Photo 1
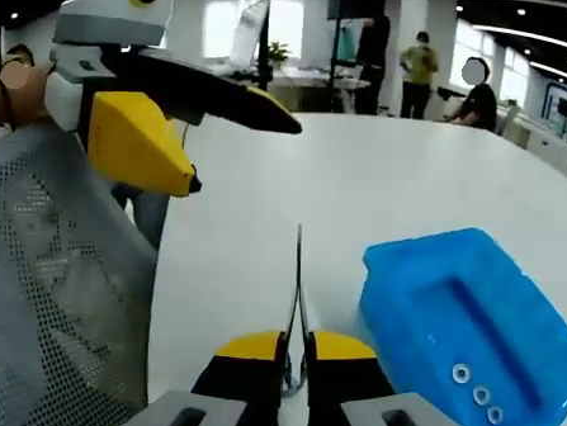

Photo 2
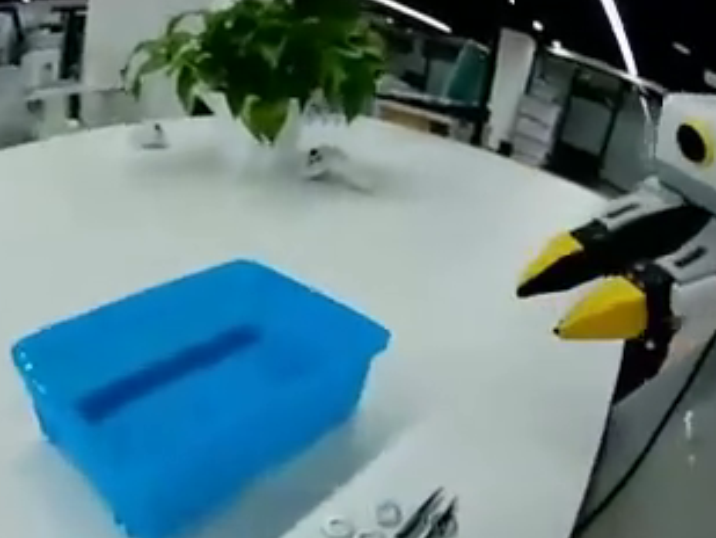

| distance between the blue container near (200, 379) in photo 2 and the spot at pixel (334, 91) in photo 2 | 543 mm. |
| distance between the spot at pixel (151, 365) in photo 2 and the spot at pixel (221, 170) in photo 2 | 537 mm. |
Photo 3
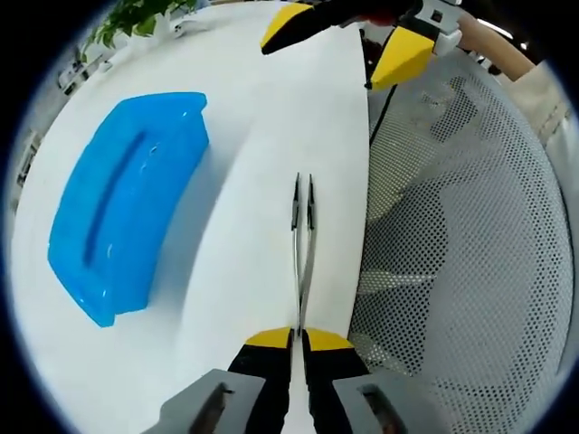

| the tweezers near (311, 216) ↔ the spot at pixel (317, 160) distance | 55 mm. |
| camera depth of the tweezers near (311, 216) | 140 mm. |
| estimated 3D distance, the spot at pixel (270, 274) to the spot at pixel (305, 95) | 199 mm. |
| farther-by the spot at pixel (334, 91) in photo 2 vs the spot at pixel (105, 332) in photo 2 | 460 mm. |
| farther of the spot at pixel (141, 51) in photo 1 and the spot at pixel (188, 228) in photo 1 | The spot at pixel (188, 228) in photo 1. |
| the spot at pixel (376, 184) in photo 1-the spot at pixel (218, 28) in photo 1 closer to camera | The spot at pixel (376, 184) in photo 1. |
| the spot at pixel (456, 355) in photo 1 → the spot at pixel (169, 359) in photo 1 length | 196 mm. |
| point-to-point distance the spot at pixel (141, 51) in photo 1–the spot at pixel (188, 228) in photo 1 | 176 mm. |
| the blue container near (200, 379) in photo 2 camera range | 275 mm. |
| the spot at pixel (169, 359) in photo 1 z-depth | 145 mm. |
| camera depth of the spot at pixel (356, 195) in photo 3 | 156 mm. |
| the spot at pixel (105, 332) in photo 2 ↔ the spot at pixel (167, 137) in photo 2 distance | 849 mm. |
